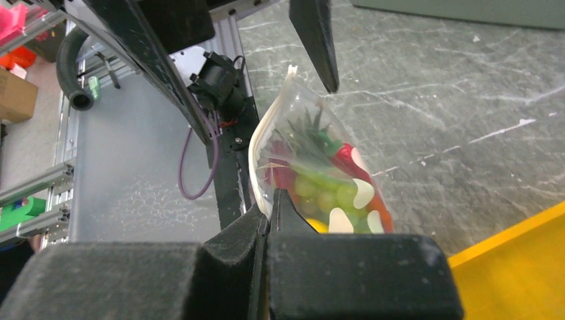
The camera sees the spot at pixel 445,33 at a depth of 545 millimetres.
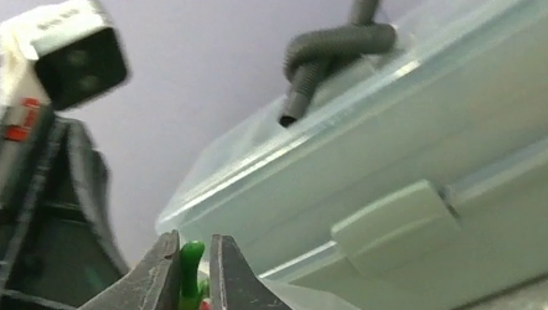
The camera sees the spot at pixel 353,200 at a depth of 463 millimetres.
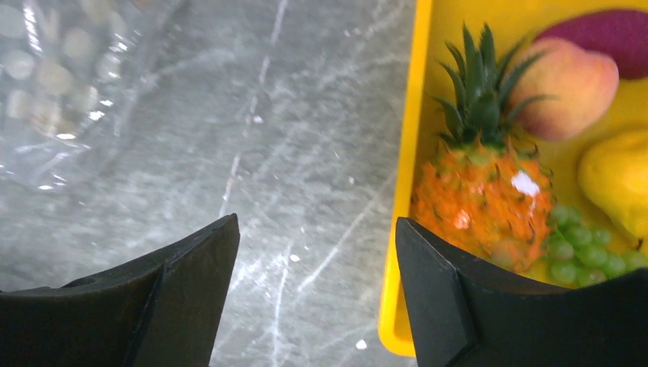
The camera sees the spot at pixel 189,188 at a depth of 338 millimetres.
